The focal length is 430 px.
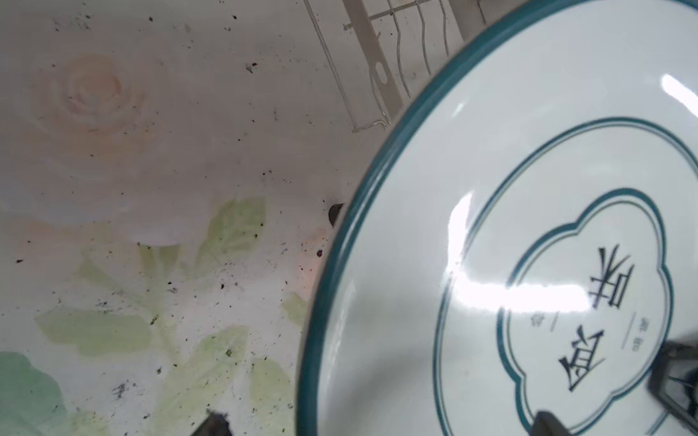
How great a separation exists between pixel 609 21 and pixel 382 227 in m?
0.073

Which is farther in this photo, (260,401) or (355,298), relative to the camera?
(260,401)

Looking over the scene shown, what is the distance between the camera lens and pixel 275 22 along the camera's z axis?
0.950 ft

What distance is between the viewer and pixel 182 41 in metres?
0.247

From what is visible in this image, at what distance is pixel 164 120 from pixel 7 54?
66 millimetres

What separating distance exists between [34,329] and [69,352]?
16mm

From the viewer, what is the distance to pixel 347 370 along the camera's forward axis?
9.1cm

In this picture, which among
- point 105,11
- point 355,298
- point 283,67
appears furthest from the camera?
point 283,67

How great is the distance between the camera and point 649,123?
117mm

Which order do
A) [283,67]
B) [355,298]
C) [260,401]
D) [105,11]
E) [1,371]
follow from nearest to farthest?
[355,298]
[1,371]
[105,11]
[260,401]
[283,67]

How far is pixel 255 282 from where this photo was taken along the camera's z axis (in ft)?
0.848

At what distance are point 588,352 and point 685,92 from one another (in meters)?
0.079

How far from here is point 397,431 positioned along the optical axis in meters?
0.104

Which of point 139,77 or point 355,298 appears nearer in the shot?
point 355,298

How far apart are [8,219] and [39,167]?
23 millimetres

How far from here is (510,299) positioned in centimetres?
11.5

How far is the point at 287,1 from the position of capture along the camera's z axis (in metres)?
0.299

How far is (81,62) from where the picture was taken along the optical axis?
0.700ft

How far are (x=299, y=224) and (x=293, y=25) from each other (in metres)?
0.130

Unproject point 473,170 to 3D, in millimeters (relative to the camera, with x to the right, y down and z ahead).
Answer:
(29, -10, 96)

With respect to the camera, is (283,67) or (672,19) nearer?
(672,19)

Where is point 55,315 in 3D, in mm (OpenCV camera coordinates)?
(-124, 39, 197)

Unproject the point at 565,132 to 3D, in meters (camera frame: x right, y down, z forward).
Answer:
(0.056, -0.021, 0.106)
